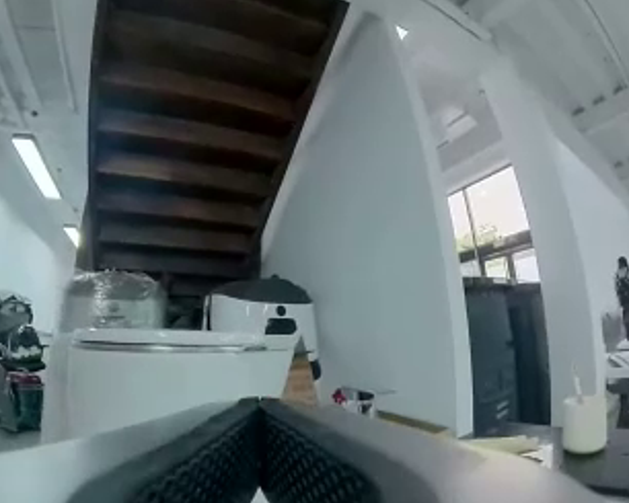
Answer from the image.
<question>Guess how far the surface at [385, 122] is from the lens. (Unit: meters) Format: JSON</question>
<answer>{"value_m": 1.430}</answer>
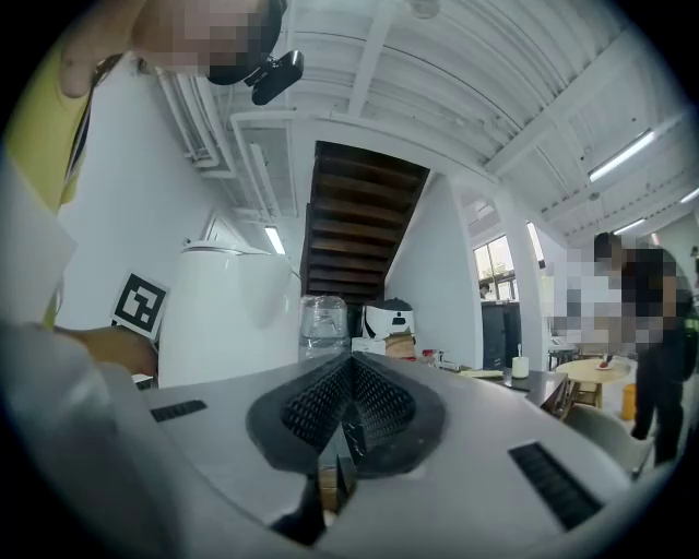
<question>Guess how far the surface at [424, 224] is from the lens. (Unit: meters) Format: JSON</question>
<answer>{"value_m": 1.920}</answer>
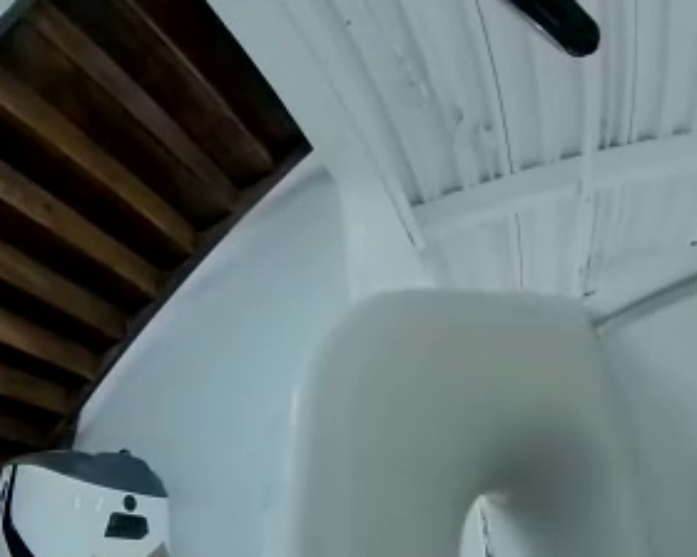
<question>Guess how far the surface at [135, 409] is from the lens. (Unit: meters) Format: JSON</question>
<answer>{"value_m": 1.622}</answer>
